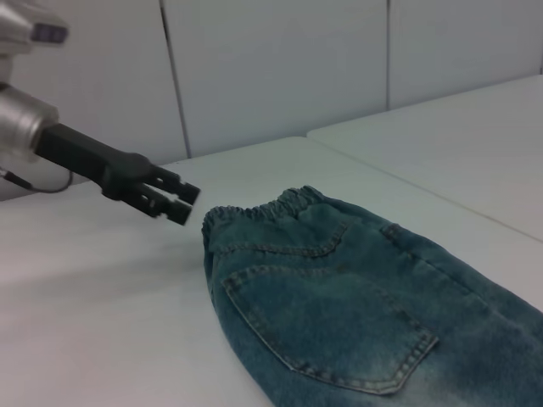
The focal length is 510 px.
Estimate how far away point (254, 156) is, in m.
0.803
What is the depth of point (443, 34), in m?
0.952
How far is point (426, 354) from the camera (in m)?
0.358
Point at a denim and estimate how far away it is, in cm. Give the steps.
Position in the image: (345, 309)
Endpoints: (210, 296), (515, 296)
Apparent span = 515 − 210 = 305 px
Real span ≈ 24.3 cm
Distance from the camera = focal length × real span ÷ apparent span = 510 × 24.3 ÷ 305 = 40.6 cm
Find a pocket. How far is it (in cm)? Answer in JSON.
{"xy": [338, 331], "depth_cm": 38.8}
